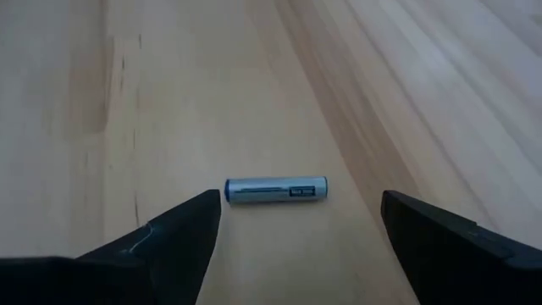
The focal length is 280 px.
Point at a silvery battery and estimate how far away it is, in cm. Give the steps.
Pixel: (289, 189)
Endpoints: (224, 191), (327, 188)
Apparent size = √((327 - 224)² + (191 - 188)²) = 103 px
Actual size ≈ 4.4 cm
Distance = focal length · actual size / apparent size = 280 · 4.4 / 103 = 12.0 cm
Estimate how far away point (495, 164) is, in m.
0.132
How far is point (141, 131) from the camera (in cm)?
14.0
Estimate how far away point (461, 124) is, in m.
0.144
